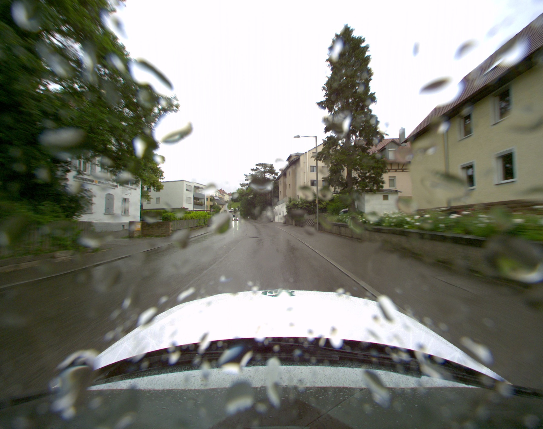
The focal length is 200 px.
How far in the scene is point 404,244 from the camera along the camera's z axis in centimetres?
707

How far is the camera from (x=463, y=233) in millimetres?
5038

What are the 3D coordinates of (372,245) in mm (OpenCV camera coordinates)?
(4244, 1380, 8826)

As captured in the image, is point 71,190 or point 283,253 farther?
point 71,190

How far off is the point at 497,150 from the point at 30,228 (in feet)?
61.2

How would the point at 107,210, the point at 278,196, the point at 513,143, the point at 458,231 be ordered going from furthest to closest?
the point at 278,196
the point at 107,210
the point at 513,143
the point at 458,231

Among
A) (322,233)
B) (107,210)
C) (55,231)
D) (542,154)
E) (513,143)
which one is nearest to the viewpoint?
(55,231)

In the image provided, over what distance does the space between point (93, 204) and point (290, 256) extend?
11.6m

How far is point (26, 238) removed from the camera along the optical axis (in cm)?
606

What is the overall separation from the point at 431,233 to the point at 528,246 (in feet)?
7.21

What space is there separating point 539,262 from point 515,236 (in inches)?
23.4

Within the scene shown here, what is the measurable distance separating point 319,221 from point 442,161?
8.91m

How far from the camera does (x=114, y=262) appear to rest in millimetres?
7294

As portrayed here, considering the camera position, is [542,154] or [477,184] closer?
[542,154]

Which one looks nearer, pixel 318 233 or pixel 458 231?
pixel 458 231

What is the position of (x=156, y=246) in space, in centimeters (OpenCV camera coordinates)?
(-615, 171, 1051)

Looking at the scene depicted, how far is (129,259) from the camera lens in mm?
7781

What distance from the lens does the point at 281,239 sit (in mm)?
13360

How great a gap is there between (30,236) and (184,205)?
41122mm

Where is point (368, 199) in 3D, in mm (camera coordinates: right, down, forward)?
(6694, -966, 14627)

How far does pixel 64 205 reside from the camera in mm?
9854

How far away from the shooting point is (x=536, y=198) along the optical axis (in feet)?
26.8

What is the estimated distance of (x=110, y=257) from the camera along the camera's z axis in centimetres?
783
